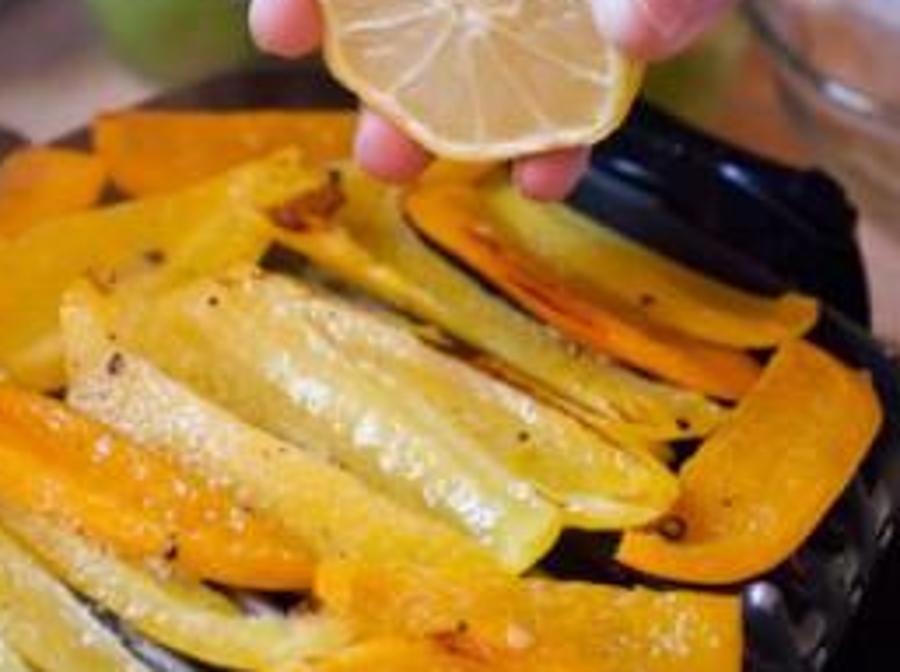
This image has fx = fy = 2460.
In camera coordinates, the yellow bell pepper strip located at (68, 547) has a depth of 44.1 centimetres.
